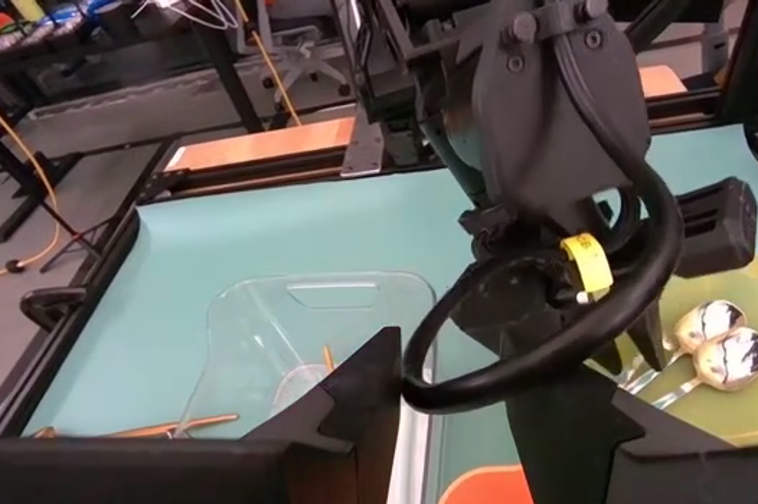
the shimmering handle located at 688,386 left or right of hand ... Right.
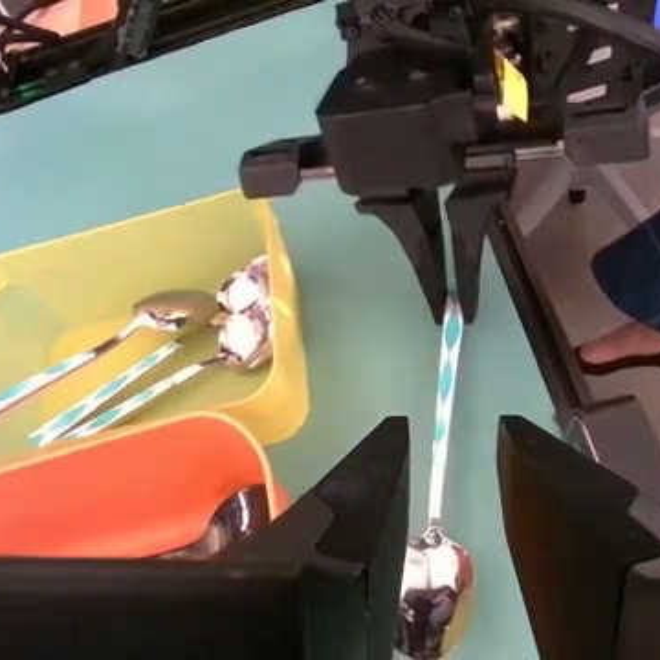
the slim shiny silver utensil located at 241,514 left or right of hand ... Left.
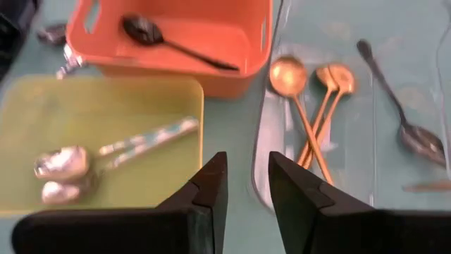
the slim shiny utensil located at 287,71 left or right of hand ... Right.
